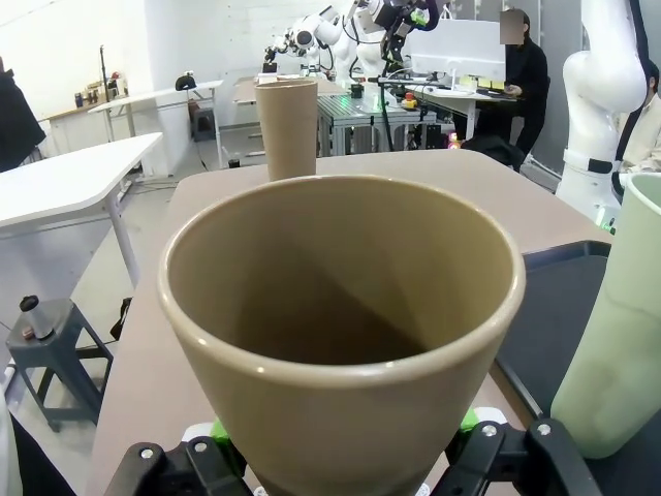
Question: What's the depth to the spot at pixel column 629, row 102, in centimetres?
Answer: 45.7 centimetres.

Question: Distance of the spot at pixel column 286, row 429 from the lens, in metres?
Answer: 0.061 metres.

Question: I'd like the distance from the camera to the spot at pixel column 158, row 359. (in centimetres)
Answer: 26.5 centimetres.

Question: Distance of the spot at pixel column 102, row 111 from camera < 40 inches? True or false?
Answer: False.

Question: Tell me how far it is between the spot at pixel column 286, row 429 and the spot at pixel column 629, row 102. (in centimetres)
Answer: 71.7 centimetres.

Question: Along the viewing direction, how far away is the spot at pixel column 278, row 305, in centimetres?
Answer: 12.3 centimetres.

